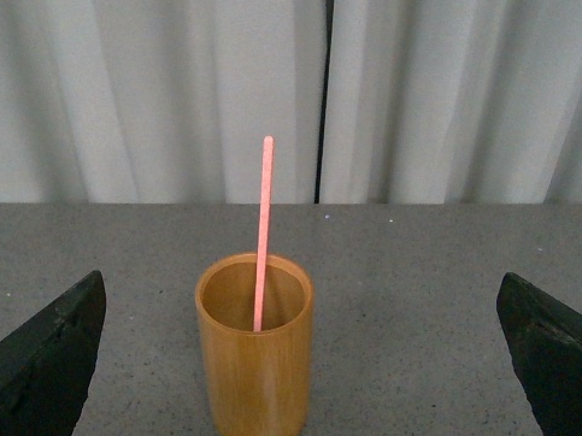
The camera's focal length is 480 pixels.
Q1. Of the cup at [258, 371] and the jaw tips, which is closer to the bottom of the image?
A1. The cup at [258, 371].

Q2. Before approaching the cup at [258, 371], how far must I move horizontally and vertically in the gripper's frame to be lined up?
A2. Left by 0.2 inches / down by 7.5 inches.

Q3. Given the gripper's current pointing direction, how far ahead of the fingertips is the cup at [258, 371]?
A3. ~5.0 inches.

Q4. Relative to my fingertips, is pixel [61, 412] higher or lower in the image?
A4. Lower.

